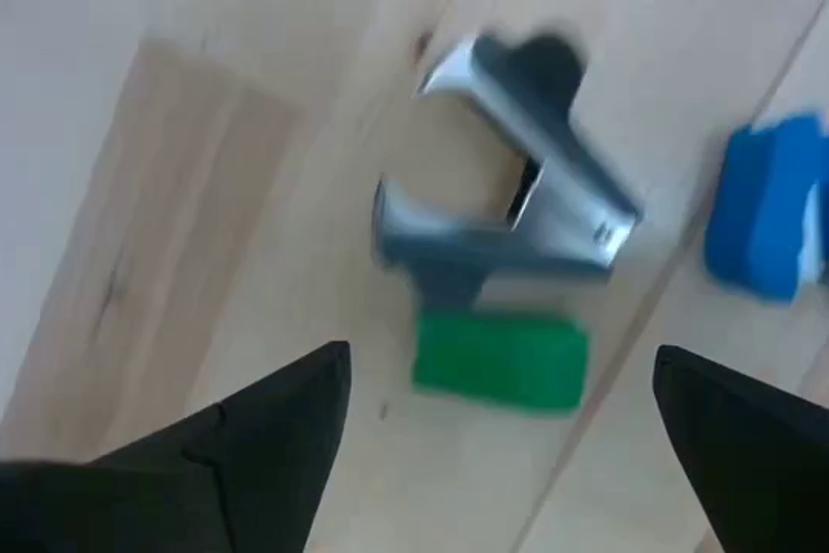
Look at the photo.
[request] Which direction, left or right, in the image should the grey-jawed stapler remover be carried to place it onto the blue stapler?
[reply] right
[request] Suppose this photo were printed on window glass so it reads correctly from indoors. Seen from indoors, is the grey-jawed stapler remover to the left or right of the blue stapler?
[reply] left
